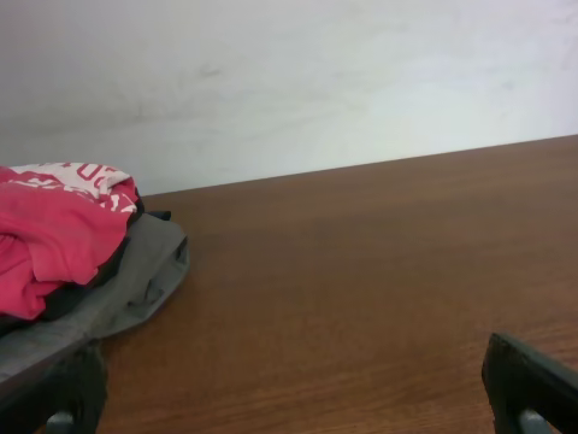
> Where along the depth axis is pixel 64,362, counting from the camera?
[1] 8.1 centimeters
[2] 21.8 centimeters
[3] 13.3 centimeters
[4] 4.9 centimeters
1
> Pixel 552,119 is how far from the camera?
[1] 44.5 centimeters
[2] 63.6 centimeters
2
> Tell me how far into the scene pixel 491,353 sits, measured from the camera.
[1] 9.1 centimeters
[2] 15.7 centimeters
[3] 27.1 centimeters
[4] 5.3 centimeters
1
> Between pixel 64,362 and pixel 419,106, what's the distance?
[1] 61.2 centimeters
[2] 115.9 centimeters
1
